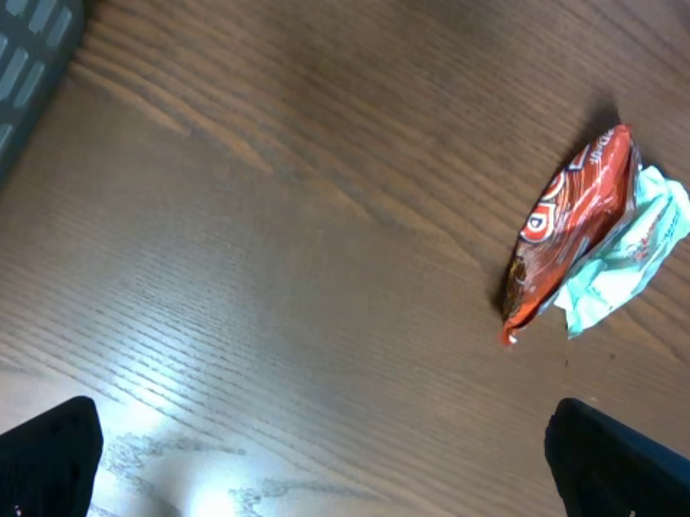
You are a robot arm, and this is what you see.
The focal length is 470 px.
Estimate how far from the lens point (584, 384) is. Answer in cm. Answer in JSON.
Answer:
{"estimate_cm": 36.1}
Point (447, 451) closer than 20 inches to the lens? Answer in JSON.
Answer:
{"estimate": true}
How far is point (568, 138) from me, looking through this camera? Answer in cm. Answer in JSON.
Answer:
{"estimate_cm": 34.2}
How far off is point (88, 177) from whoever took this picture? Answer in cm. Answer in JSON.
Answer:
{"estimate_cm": 29.0}
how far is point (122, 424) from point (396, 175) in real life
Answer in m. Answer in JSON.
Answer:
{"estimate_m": 0.251}
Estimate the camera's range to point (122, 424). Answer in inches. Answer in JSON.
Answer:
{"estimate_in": 12.1}
